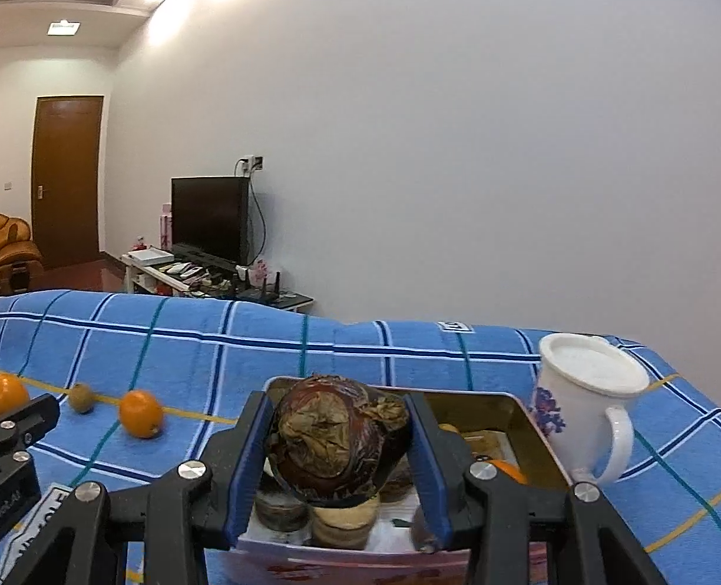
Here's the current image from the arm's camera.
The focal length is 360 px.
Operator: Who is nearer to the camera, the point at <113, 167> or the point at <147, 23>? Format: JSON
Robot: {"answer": "point at <147, 23>"}
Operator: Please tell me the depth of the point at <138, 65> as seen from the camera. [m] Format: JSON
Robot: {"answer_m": 2.55}
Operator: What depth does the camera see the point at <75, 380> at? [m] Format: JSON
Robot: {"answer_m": 0.26}
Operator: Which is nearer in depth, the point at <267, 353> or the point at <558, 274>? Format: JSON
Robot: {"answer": "point at <267, 353>"}
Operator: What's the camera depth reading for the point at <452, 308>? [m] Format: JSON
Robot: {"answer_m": 1.30}
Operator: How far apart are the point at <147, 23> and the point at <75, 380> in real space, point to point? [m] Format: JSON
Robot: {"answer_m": 3.99}
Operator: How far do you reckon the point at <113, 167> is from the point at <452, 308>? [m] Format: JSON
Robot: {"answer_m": 3.72}
